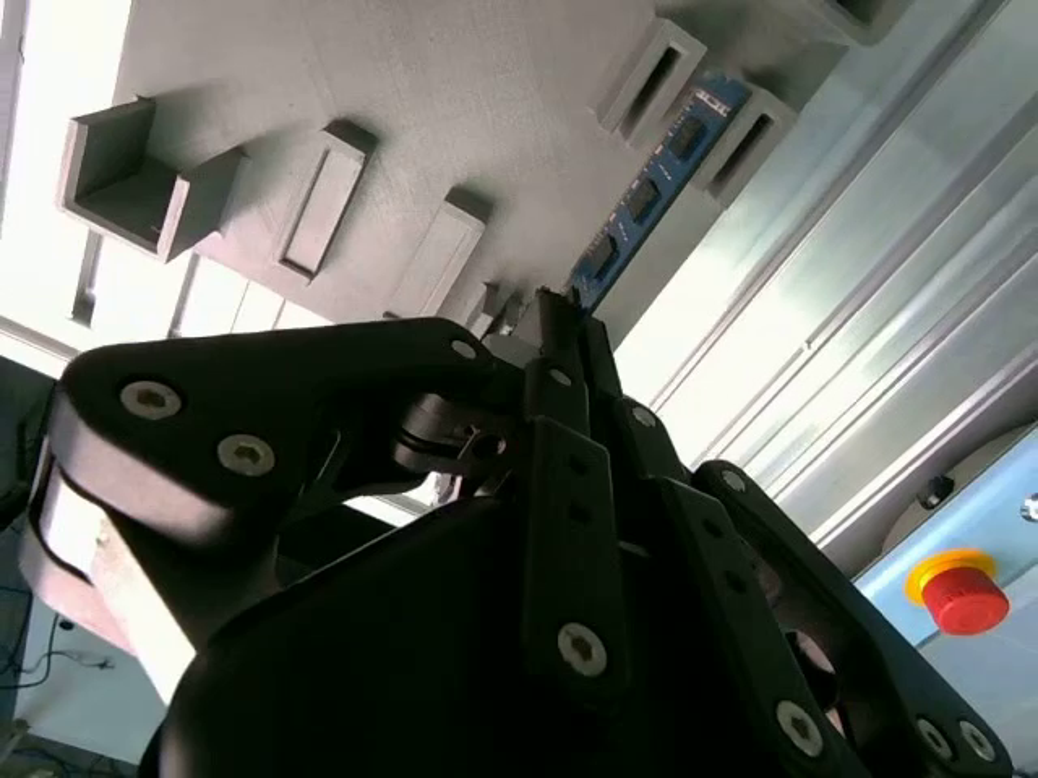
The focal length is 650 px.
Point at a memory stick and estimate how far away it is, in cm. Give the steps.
Position in the image: (657, 175)
Edge pixels: (578, 290), (732, 80)
Apparent span = sqrt((732 - 578)^2 + (290 - 80)^2) = 260 px
Actual span: about 6.0 cm
Depth = focal length * actual span / apparent span = 650 * 6.0 / 260 = 15.0 cm
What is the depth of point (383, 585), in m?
0.071
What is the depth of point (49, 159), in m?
0.242
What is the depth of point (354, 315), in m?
0.265
